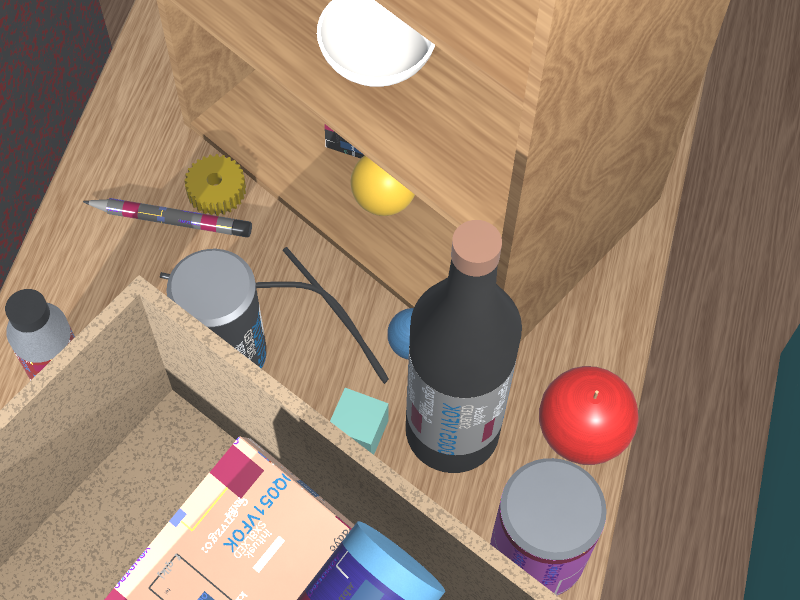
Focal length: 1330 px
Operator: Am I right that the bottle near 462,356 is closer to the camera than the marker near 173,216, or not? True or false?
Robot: true
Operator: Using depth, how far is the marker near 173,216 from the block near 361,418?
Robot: roughly 256 mm
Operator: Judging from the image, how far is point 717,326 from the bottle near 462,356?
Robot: roughly 1287 mm
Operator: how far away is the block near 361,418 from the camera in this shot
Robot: roughly 1035 mm
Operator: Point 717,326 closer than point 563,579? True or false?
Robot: false
